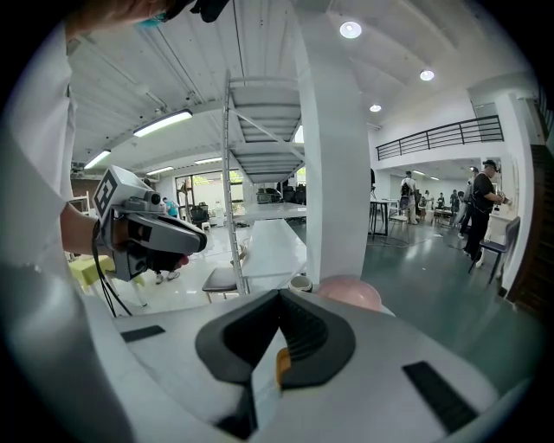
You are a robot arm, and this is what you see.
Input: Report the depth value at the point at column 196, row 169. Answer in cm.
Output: Approximately 421.2 cm.
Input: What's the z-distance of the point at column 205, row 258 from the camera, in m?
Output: Around 2.365 m.
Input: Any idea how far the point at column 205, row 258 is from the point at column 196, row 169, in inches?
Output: Roughly 144.0 in.
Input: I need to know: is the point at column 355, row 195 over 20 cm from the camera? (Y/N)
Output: Y
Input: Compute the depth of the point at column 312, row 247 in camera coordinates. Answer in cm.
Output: That's 65.7 cm.
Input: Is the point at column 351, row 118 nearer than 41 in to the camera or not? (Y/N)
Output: Y
